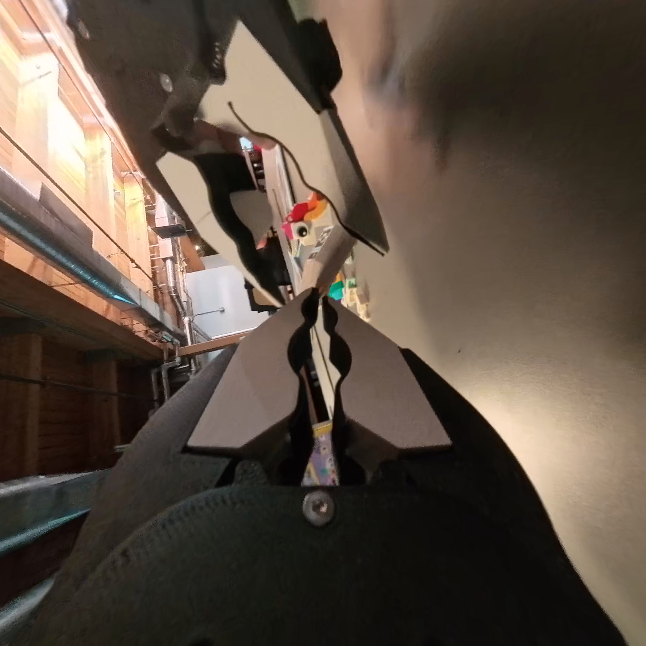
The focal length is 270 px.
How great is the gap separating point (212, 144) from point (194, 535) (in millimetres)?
180

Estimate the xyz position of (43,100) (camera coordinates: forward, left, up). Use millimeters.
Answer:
(3687, 3801, 3023)

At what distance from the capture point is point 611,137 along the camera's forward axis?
62mm

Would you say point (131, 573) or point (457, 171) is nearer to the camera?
point (131, 573)

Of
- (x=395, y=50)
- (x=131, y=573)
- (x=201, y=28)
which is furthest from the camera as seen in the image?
(x=395, y=50)

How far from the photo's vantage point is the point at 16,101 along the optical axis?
356.4 cm

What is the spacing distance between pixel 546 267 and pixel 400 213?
0.289ft

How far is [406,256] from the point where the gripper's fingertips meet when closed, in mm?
54

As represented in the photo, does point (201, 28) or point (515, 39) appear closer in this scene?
point (515, 39)

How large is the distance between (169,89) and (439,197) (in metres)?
0.126

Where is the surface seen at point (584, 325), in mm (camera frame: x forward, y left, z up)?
(77, -74, -1)

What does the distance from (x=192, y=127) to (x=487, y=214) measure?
143 mm

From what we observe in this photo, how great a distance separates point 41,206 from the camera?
242.4 centimetres

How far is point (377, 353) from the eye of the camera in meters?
0.093

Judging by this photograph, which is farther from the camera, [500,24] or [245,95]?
[245,95]

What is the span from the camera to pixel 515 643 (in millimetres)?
37

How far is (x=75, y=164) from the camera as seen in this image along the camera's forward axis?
4.622 meters

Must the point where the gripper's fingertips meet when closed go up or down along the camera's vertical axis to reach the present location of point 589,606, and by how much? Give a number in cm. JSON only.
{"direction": "down", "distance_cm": 6.0}

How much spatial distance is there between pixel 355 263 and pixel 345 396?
0.604 ft

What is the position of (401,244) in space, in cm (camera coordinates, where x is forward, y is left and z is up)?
(16.0, -4.6, 4.6)

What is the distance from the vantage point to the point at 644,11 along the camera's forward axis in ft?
0.175

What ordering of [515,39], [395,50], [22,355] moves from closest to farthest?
[515,39] → [395,50] → [22,355]

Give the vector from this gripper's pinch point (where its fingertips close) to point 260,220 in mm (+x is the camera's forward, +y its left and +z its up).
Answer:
(30, 42, 54)

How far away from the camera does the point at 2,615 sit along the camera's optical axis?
1.645 meters

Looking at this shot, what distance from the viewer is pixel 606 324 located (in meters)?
0.072

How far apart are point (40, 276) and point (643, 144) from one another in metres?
4.228

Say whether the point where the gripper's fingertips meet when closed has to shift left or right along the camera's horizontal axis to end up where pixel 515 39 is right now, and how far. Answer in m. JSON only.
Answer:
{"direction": "right", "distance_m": 0.054}
